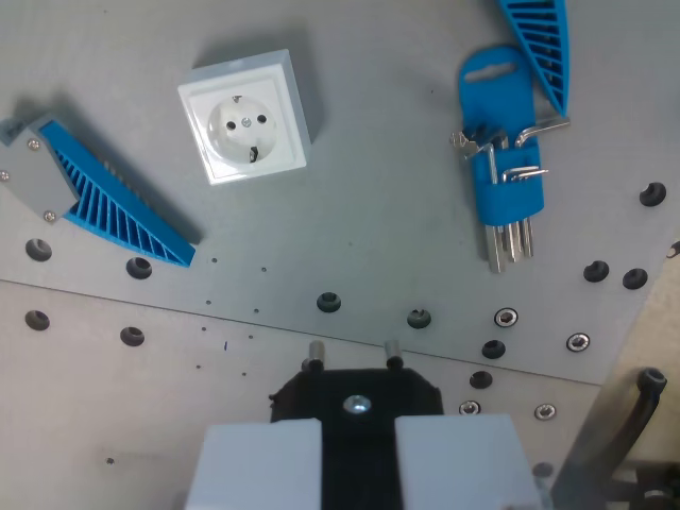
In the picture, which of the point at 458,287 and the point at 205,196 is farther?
the point at 458,287

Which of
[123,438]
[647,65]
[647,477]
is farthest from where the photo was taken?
[647,477]

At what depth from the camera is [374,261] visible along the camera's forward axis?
0.47 m

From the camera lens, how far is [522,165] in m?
0.42

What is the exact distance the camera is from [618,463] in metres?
1.76

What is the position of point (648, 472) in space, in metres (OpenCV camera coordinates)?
(0.778, 0.542, 1.654)

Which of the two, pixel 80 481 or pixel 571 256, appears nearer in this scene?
pixel 571 256

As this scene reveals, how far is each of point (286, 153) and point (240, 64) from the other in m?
0.06

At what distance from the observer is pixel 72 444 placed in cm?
54.5

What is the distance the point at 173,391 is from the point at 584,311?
0.33 metres

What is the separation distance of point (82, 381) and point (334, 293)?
216 mm

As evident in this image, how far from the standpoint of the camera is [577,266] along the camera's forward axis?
1.562 feet

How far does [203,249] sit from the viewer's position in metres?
0.46

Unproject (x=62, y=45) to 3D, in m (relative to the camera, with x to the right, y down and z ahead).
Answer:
(-0.171, -0.131, 0.395)

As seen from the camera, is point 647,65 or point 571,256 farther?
point 571,256

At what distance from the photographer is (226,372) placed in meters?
0.51

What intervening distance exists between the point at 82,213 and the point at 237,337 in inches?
5.87

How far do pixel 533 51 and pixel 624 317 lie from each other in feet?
0.75

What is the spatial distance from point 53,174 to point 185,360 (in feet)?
0.59

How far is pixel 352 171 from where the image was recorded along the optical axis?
43.6cm

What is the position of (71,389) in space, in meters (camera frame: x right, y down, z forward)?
(-0.217, 0.103, 0.518)

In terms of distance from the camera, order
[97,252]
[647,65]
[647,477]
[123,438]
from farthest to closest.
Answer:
[647,477], [123,438], [97,252], [647,65]

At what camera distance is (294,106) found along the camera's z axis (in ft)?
1.24
